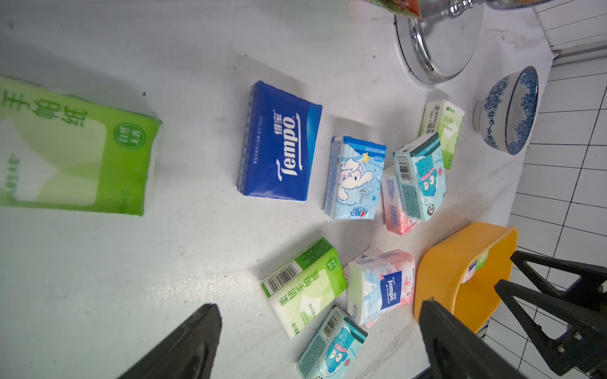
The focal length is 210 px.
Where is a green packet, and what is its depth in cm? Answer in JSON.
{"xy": [76, 146], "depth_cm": 9.8}
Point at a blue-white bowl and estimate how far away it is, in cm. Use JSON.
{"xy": [504, 113], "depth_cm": 29.2}
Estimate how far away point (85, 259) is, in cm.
12.9
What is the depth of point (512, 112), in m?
0.35
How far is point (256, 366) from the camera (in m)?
0.21
